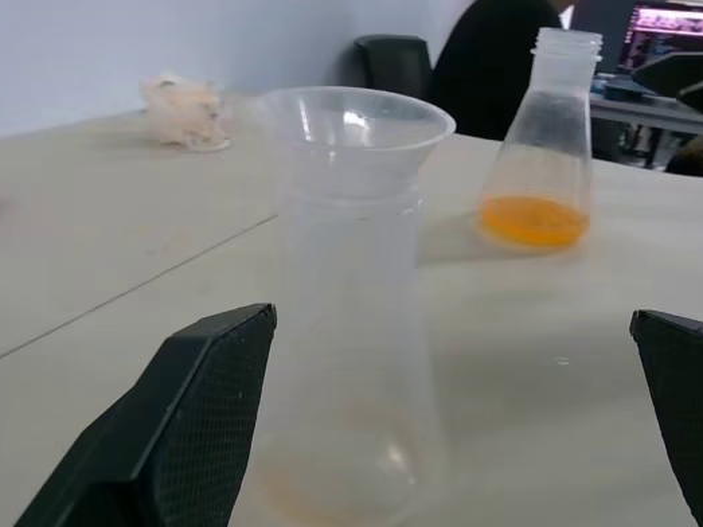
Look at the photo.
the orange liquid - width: 4.1 centimeters.
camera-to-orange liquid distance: 43.7 centimeters.
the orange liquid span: 9.0 centimeters.
